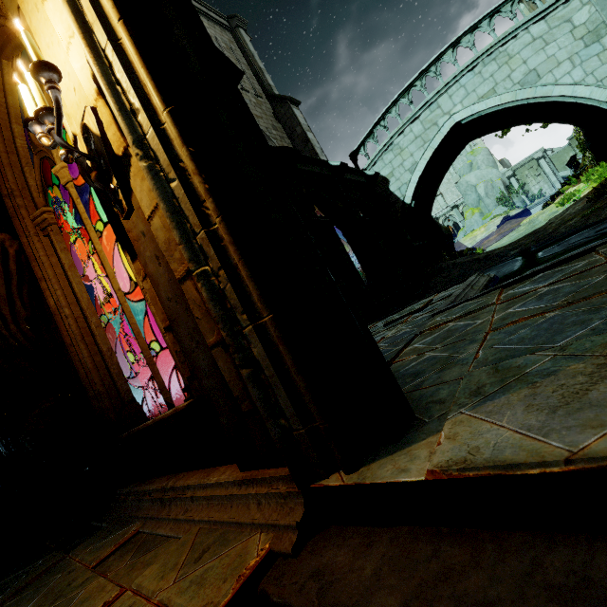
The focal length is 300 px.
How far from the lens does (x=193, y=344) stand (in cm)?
166

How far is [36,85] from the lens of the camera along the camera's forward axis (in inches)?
64.6

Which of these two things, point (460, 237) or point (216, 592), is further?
point (460, 237)

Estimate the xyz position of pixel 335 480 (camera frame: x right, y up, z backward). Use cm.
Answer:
(13, -70, -120)

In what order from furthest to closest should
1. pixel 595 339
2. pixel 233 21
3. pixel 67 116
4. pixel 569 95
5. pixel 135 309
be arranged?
1. pixel 233 21
2. pixel 569 95
3. pixel 135 309
4. pixel 67 116
5. pixel 595 339

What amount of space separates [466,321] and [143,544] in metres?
3.01

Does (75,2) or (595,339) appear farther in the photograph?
(75,2)

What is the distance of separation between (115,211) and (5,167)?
2798 mm

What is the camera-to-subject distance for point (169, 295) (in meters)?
1.69

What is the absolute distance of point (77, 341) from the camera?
3348 millimetres

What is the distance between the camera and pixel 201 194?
1.38 metres

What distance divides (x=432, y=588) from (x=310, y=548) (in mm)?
523

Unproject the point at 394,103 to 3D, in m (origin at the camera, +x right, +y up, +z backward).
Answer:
(4.11, 9.07, -13.78)

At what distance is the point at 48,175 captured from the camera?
12.5 ft

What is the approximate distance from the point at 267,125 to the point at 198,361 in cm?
1741

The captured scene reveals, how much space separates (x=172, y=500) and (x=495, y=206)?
4952cm

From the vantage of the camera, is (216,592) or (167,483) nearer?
(216,592)

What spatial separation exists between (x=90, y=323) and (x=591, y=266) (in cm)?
479

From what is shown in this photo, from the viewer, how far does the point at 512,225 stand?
28453 mm

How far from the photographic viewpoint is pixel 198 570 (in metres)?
1.28

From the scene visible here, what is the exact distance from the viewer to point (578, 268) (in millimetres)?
2525

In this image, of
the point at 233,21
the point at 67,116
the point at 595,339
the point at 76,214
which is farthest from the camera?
the point at 233,21

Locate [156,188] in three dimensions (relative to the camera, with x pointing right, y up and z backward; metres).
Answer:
(-0.68, 0.53, -1.39)
